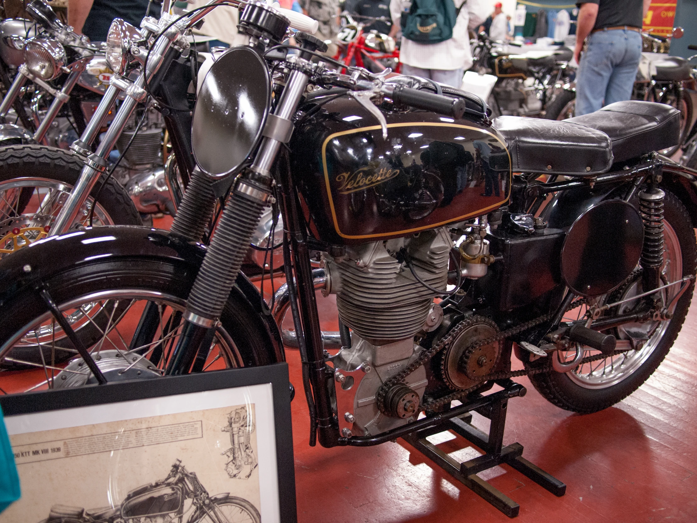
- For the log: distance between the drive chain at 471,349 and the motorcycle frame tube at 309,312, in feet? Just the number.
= 1.3
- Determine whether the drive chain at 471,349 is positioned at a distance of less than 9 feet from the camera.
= Yes
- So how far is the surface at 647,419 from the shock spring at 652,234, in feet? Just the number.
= 1.8
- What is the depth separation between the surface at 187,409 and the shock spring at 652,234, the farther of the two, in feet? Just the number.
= 1.8
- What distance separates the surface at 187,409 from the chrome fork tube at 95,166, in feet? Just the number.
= 2.6
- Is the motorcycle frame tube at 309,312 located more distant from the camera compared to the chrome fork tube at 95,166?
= No
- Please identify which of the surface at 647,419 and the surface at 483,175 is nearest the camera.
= surface at 483,175
